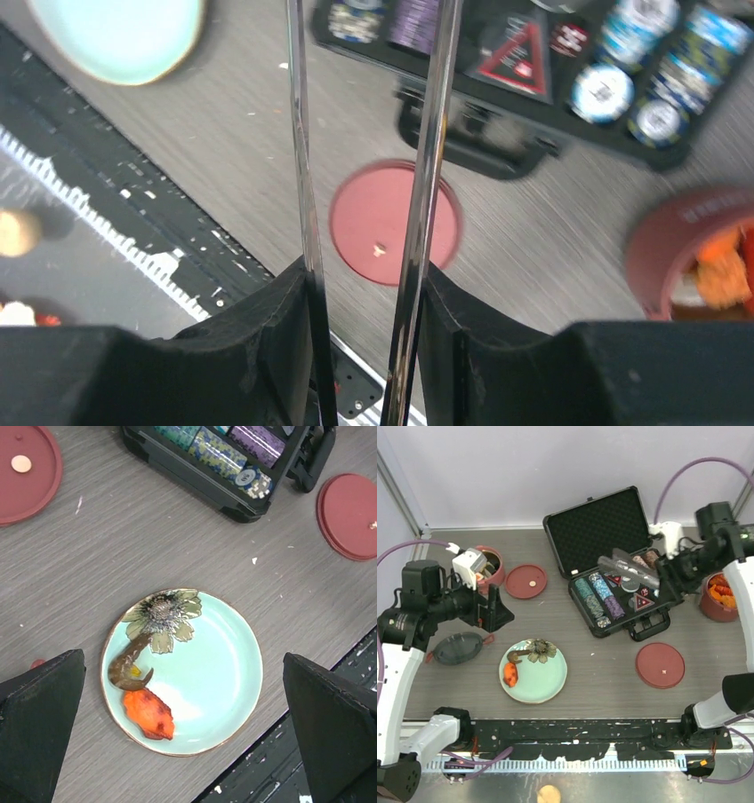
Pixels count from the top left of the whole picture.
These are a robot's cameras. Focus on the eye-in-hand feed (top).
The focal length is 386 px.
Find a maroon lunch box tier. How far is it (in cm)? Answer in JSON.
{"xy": [680, 257], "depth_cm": 29.3}
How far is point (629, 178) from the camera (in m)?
0.367
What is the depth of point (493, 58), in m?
0.310
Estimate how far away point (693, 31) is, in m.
0.276
